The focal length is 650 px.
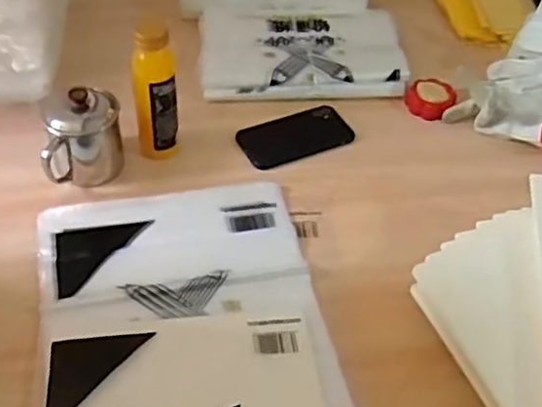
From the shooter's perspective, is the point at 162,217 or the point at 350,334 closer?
the point at 350,334

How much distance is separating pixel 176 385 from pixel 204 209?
234mm

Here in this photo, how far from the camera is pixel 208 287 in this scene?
0.69m

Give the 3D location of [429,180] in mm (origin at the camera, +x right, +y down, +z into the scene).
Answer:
(202, -28, 857)

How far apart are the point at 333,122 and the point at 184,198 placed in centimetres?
23.0

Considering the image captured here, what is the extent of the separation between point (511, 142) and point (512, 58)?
0.13 m

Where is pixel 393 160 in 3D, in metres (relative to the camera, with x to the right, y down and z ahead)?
(0.157, -0.055, 0.864)

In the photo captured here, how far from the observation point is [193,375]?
608 mm

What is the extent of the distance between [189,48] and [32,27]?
0.30 m

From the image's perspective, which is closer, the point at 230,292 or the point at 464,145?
the point at 230,292

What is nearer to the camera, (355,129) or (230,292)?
(230,292)

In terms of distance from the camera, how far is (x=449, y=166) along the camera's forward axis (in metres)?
0.87

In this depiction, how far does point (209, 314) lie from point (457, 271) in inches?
9.90

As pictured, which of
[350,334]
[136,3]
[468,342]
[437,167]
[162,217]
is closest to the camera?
[468,342]

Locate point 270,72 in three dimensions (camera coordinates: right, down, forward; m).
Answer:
(-0.003, -0.178, 0.907)

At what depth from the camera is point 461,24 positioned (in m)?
1.05

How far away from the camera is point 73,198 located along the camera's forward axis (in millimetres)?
776

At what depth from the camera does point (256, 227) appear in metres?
0.76

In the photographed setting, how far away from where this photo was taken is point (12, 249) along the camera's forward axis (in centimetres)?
71.4

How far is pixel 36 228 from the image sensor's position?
735 millimetres

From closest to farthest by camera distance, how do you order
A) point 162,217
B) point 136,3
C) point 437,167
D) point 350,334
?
1. point 350,334
2. point 162,217
3. point 437,167
4. point 136,3

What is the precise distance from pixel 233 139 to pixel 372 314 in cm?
29.6

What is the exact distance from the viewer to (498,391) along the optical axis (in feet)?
1.86
